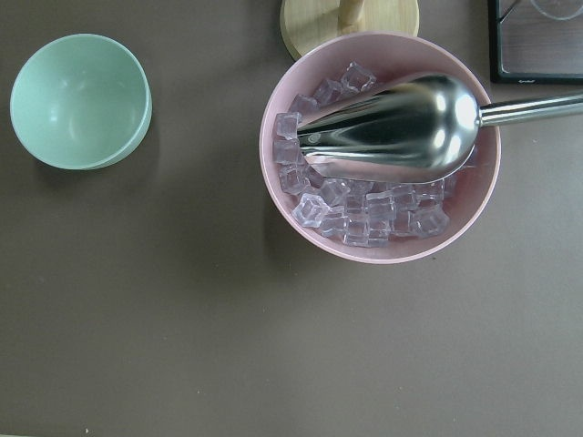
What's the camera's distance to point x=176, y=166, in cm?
Depth: 44.8 cm.
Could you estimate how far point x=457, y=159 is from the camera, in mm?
I'd say 339 mm.
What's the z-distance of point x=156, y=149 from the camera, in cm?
Estimated at 45.1 cm.
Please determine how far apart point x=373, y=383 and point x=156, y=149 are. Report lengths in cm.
Just about 32.9 cm.
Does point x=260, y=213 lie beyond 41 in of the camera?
No.
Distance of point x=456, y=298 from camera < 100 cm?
Yes.
